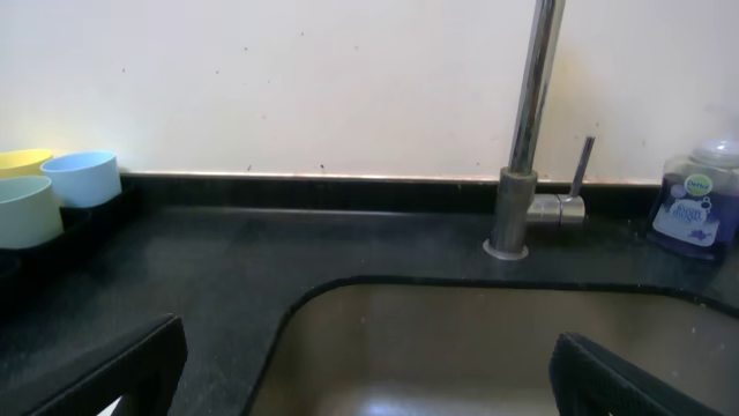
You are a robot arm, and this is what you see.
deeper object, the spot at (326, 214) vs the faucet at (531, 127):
The spot at (326, 214).
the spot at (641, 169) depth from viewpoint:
0.52 m.
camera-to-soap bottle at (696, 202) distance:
0.45 m.
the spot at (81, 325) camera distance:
0.34 m.
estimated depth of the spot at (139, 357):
0.08 m.
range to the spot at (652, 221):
0.49 m.
